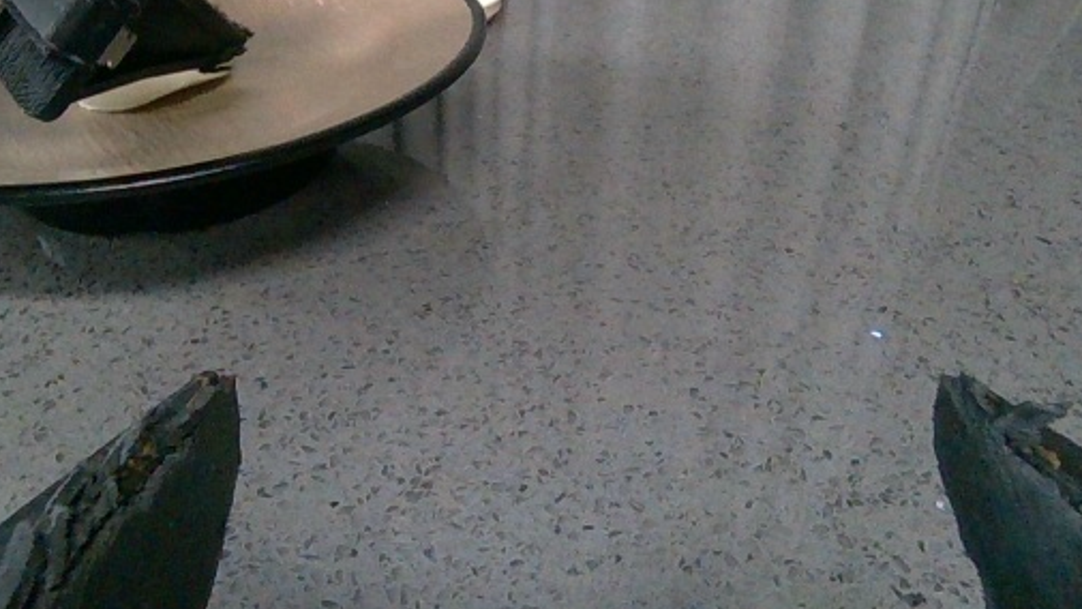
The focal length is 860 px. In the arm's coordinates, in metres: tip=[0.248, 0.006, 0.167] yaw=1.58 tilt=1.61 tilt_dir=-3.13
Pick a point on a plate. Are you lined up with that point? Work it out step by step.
Plate: at (363, 35)
Going straight down, the gripper lands: below the picture
Gap right in the picture ≈ -0.063 m
Gap up in the picture ≈ 0.246 m
Picture right, in the arm's axes = (cos(yaw), sin(yaw)) = (cos(1.58), sin(1.58)) = (-0.009, 1.000)
Picture up, in the arm's axes = (-sin(yaw), cos(yaw)) = (-1.000, -0.009)
Move = gap right × picture right + gap up × picture up = -0.063 × (-0.009, 1.000) + 0.246 × (-1.000, -0.009) = (-0.245, -0.065) m
Target = tip + move = (0.248, 0.006) + (-0.245, -0.065) = (0.003, -0.059) m
Length of the move = √((-0.245)² + (-0.065)²) = 0.253 m
Lined up (within 0.02 m)? 0.253 ≥ 0.02, so no
